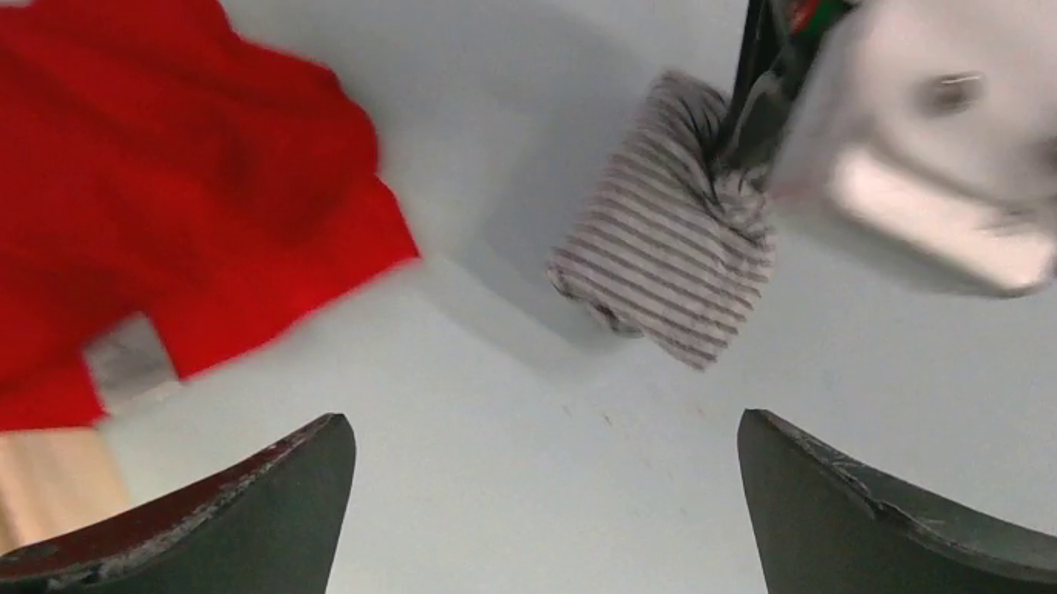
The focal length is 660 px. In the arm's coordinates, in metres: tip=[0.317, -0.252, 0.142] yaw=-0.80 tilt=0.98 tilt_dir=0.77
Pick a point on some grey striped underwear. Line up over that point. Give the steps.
Grey striped underwear: at (663, 260)
Spot straight below the gripper: (552, 426)
Offset right in the image: about 0.042 m
Offset up in the image: about 0.059 m
Image right, in the arm's axes = (cos(yaw), sin(yaw)) = (cos(-0.80), sin(-0.80)) = (0.697, -0.717)
Image up, in the arm's axes = (-sin(yaw), cos(yaw)) = (0.717, 0.697)
Move = offset right * image right + offset up * image up = 0.042 * (0.697, -0.717) + 0.059 * (0.717, 0.697) = (0.072, 0.011) m
New position = tip + move = (0.317, -0.252) + (0.072, 0.011) = (0.389, -0.241) m
Distance to move = sqrt(0.072^2 + 0.011^2) = 0.073 m
Lined up before the move (within 0.02 m)? 0.073 >= 0.02, so no
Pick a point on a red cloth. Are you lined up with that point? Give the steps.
Red cloth: at (137, 156)
Spot straight below the gripper: (552, 426)
Offset right in the image: about -0.163 m
Offset up in the image: about 0.107 m
Image right, in the arm's axes = (cos(yaw), sin(yaw)) = (cos(-0.80), sin(-0.80)) = (0.697, -0.717)
Image up, in the arm's axes = (-sin(yaw), cos(yaw)) = (0.717, 0.697)
Move = offset right * image right + offset up * image up = -0.163 * (0.697, -0.717) + 0.107 * (0.717, 0.697) = (-0.037, 0.191) m
New position = tip + move = (0.317, -0.252) + (-0.037, 0.191) = (0.280, -0.061) m
Distance to move = sqrt((-0.037)^2 + 0.191^2) = 0.195 m
Lined up (within 0.02 m)? 0.195 >= 0.02, so no
